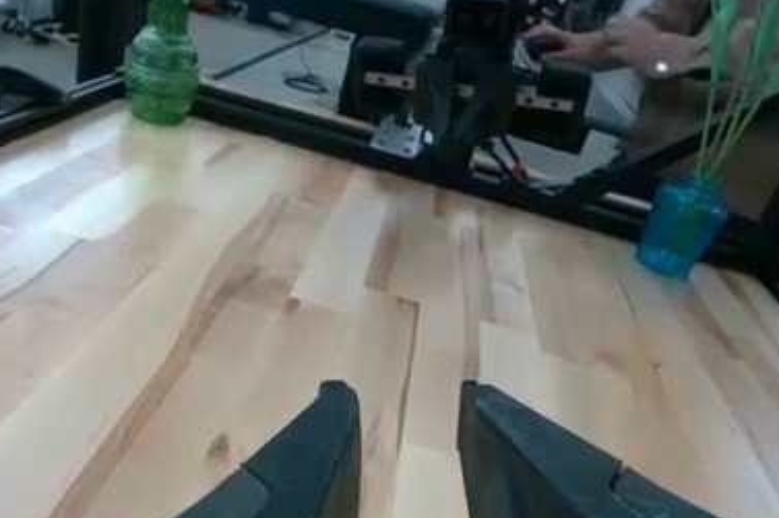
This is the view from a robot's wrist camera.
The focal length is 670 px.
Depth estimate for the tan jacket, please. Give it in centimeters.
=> Estimated at 69.9 cm.
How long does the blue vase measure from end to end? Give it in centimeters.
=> About 9.8 cm, I think.
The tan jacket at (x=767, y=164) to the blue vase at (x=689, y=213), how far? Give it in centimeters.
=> The distance is about 15.2 cm.
